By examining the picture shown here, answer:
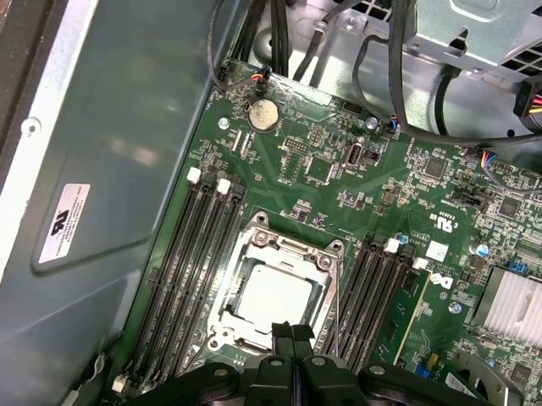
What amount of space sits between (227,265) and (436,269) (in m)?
0.14

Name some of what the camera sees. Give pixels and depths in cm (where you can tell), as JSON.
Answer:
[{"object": "thin wire locking lever", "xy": [337, 306]}, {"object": "green motherboard", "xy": [356, 181], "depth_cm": 22.9}, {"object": "finned heatsink", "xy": [512, 304], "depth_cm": 22.0}, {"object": "silver cpu cover", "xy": [288, 249], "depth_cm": 22.5}]

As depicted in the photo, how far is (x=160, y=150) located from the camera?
0.19m

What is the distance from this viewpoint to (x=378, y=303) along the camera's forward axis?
0.749 feet

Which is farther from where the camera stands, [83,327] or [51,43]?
[83,327]

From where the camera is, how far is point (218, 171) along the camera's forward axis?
23.0 cm

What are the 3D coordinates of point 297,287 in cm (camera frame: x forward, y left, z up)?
(22.4, -1.8, -5.3)

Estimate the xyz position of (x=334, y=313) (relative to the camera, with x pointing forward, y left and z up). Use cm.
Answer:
(23.0, -4.3, -7.3)

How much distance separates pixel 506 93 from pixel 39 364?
32.6cm

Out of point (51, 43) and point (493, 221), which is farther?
point (493, 221)

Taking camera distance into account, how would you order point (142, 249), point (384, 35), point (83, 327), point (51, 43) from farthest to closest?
point (384, 35) > point (142, 249) > point (83, 327) > point (51, 43)

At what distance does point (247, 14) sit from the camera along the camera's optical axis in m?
0.24

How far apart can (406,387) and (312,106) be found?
0.18 meters

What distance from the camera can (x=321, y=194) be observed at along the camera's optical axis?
0.754 feet

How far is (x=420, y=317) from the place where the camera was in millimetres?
232

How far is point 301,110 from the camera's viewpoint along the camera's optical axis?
228mm

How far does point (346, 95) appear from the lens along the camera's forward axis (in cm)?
24.0

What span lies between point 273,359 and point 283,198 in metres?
0.13
